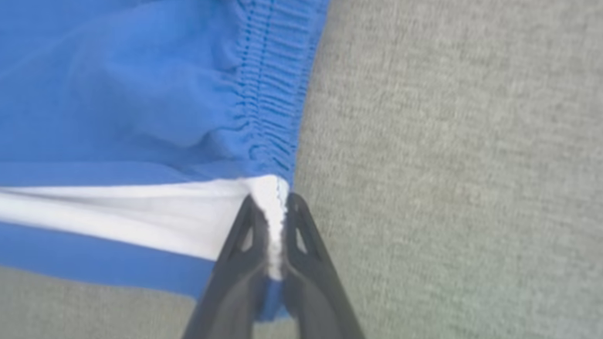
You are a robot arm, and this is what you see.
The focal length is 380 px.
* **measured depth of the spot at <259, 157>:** 0.109 m
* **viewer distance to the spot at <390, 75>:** 0.124 m
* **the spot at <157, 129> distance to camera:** 0.116 m
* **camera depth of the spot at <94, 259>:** 0.127 m
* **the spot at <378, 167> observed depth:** 0.123 m
